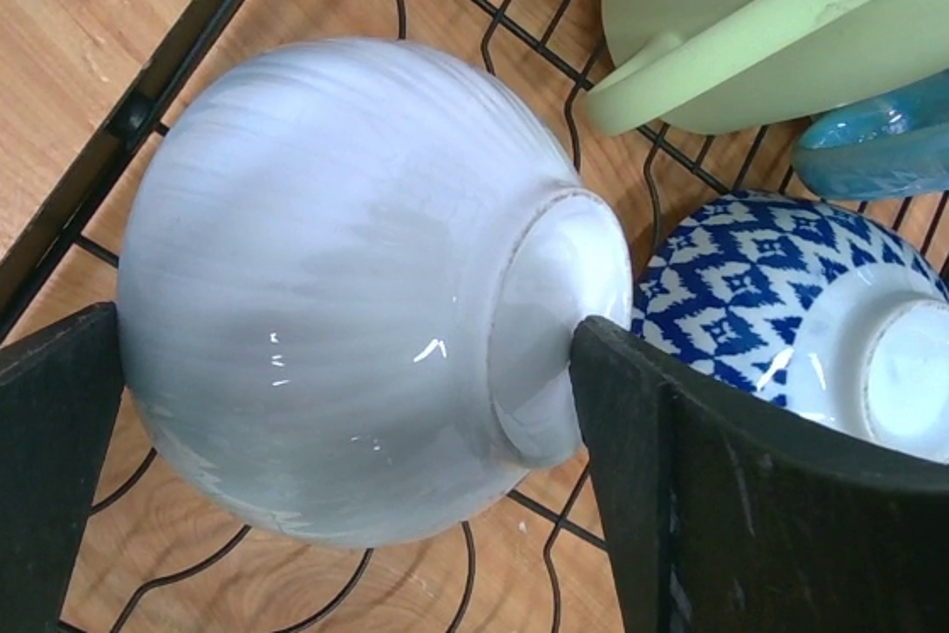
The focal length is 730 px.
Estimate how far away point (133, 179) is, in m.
0.220
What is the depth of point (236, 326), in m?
0.123
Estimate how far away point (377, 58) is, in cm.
13.7
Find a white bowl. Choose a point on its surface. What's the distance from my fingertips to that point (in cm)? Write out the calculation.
Where the fingertips would meet: at (345, 325), depth ~ 14.9 cm
White bowl: at (342, 282), depth ~ 12.1 cm
Ahead = object depth - fingertip depth = 12.1 - 14.9 = -2.8 cm
Right of the fingertips ~ 0.1 cm
Down from the fingertips ~ -1.0 cm
Straight-line distance = sqrt(ahead**2 + right**2 + down**2) = sqrt((-2.8)**2 + 0.1**2 + (-1.0)**2) = 3.0 cm
